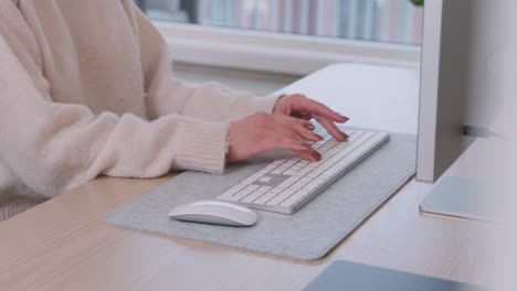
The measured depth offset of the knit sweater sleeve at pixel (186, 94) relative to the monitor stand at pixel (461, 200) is 0.45 m.
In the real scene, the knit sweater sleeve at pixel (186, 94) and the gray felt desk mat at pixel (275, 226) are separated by 0.58 m, point to point.
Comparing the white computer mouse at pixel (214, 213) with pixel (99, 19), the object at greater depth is pixel (99, 19).
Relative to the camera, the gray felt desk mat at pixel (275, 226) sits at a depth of 1.32 m.
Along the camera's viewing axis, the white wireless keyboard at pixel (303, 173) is 1.48 m out.
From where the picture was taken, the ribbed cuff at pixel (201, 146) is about 1.50 m away.
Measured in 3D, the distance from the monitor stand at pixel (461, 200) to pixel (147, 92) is 0.69 m.
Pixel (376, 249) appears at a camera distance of 1.27 m.
